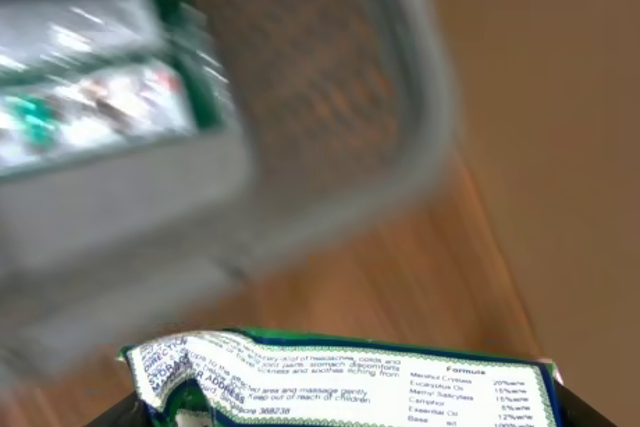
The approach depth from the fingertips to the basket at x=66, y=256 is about 0.259 m.
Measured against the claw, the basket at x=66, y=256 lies left.
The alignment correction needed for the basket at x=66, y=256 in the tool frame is 0.241 m left and 0.106 m down.
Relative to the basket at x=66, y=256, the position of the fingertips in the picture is lower.
